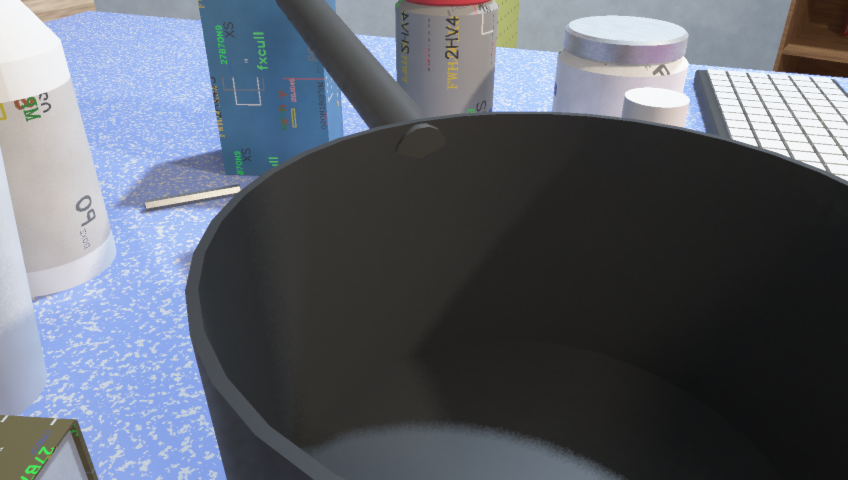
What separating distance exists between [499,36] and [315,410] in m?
2.313

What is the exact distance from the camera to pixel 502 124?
0.265 m

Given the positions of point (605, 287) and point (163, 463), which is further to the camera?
point (605, 287)

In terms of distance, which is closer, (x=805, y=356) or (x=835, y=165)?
(x=805, y=356)

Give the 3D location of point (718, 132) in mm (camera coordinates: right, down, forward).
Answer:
(232, -85, 525)

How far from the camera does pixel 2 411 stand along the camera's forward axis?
0.271 metres

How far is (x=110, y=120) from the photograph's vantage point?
0.585 meters

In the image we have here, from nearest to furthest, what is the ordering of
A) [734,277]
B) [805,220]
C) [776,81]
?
[805,220]
[734,277]
[776,81]

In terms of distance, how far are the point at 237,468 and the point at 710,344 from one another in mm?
203

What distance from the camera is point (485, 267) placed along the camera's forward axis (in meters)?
0.296

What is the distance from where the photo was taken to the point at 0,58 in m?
0.299

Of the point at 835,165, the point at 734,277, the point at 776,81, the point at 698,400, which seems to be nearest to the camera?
the point at 734,277

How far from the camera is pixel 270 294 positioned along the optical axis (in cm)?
22.3

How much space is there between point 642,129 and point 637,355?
10.4 cm

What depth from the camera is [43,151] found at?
0.325 m

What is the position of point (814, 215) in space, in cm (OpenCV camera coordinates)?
(12.9, -0.8, 22.0)

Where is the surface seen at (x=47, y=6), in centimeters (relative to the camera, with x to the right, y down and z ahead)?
(-51.9, -32.2, 91.8)

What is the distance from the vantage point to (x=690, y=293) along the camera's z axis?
0.270m

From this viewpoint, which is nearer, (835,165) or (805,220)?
(805,220)

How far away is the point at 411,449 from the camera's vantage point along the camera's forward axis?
0.847 feet

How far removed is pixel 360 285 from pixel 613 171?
11.2 cm

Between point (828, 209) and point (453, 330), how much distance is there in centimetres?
15.9

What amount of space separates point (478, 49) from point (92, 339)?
0.302 meters
